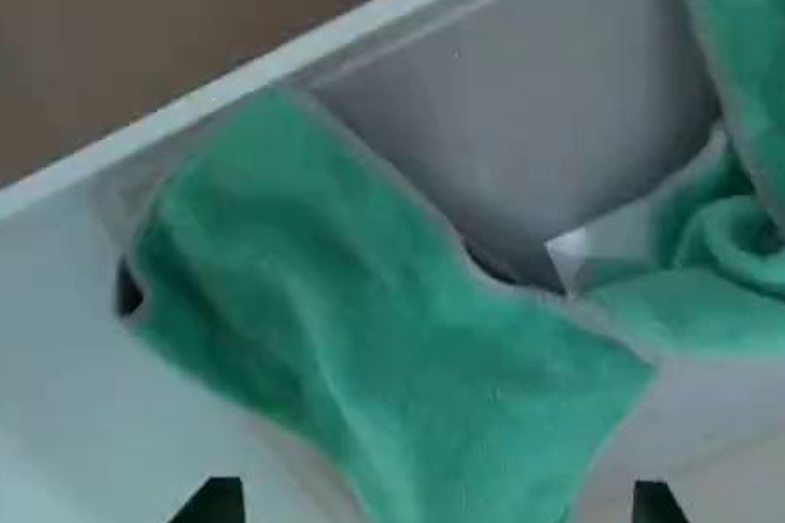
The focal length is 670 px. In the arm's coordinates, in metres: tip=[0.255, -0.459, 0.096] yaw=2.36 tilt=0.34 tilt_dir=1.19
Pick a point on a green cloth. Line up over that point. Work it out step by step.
Green cloth: at (304, 282)
Spot straight below the gripper: (426, 337)
Offset right in the image ≈ -0.037 m
Offset up in the image ≈ 0.021 m
Image right, in the arm's axes = (cos(yaw), sin(yaw)) = (cos(2.36), sin(2.36)) = (-0.710, 0.704)
Image up, in the arm's axes = (-sin(yaw), cos(yaw)) = (-0.704, -0.710)
Move = offset right × image right + offset up × image up = -0.037 × (-0.710, 0.704) + 0.021 × (-0.704, -0.710) = (0.011, -0.041) m
New position = tip + move = (0.255, -0.459) + (0.011, -0.041) = (0.266, -0.500) m
Length of the move = √(0.011² + (-0.041)²) = 0.042 m
Already lined up (within 0.02 m)? 0.042 ≥ 0.02, so no
